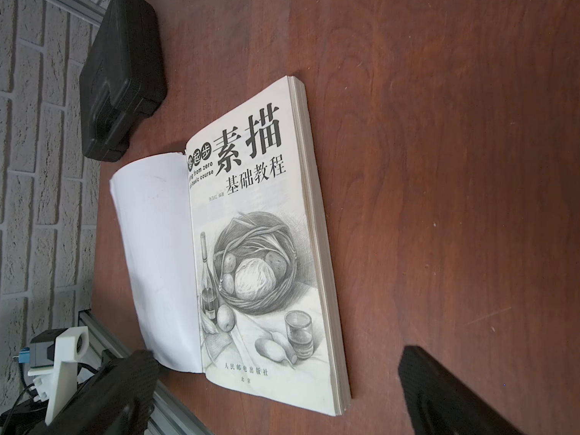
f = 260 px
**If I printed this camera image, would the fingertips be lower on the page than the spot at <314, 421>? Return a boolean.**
False.

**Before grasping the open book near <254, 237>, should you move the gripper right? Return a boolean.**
False

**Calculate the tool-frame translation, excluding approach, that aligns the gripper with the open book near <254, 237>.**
Left 27 mm and down 40 mm.

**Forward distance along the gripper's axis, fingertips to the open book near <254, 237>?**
~152 mm.

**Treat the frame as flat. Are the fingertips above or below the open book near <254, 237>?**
Below.

